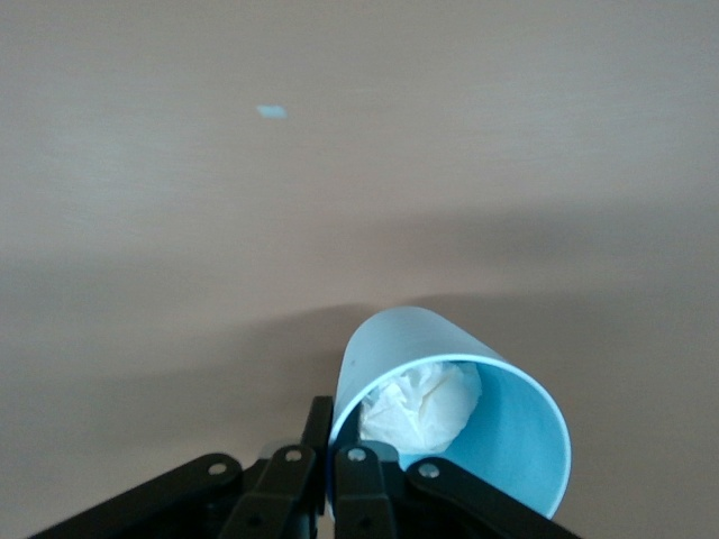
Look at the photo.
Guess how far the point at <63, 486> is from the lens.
Around 0.244 m.
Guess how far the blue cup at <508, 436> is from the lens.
Around 0.174 m.
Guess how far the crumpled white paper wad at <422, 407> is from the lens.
Around 0.176 m.
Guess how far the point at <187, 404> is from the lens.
Around 0.242 m.
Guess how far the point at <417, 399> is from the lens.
Around 0.175 m.
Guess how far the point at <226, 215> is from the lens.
Around 0.226 m.
